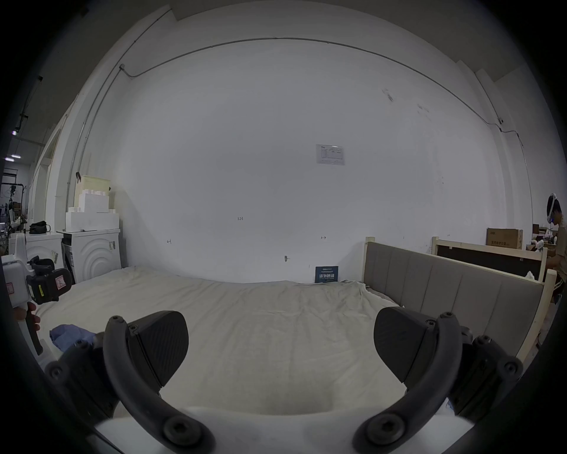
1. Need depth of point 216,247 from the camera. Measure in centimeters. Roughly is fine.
119 centimeters.
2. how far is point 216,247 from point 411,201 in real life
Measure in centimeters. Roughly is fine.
167 centimeters.
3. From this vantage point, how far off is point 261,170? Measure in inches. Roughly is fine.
46 inches.
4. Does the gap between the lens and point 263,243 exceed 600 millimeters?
Yes.
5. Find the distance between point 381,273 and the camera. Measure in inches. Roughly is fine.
33 inches.
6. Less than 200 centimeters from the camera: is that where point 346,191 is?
Yes.
